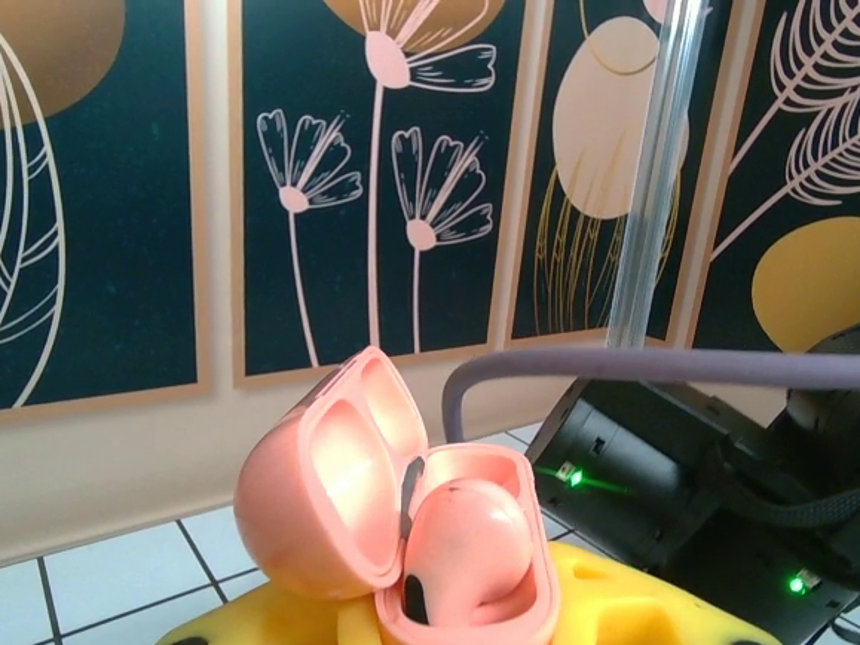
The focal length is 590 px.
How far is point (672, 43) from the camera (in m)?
0.784
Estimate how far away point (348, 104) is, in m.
0.541
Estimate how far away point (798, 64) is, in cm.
69.4
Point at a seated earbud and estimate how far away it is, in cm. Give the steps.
Position in the image: (468, 556)
Endpoints: (406, 552), (531, 552)
Span in the image = 531 − 406 = 125 px
Real span ≈ 1.4 cm
Distance from the camera = focal length × real span / span in the image = 590 × 1.4 / 125 = 6.6 cm
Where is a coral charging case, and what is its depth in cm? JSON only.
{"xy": [320, 482], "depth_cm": 5.9}
